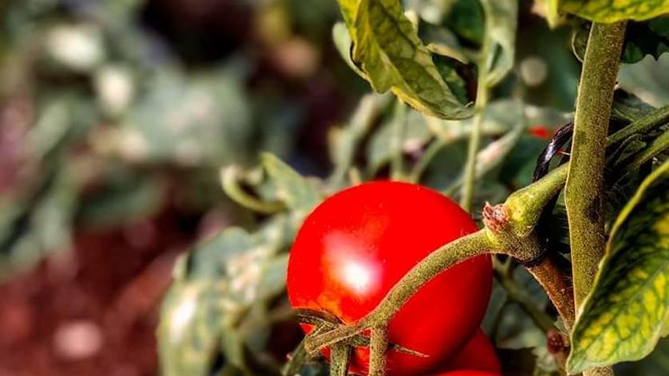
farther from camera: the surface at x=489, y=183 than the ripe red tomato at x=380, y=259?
Yes.

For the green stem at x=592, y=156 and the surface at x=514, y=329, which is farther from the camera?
The surface at x=514, y=329.

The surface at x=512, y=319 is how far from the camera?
61.6 cm.

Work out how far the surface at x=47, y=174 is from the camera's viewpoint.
111.6 cm.

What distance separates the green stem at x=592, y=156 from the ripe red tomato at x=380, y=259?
7.1 cm.

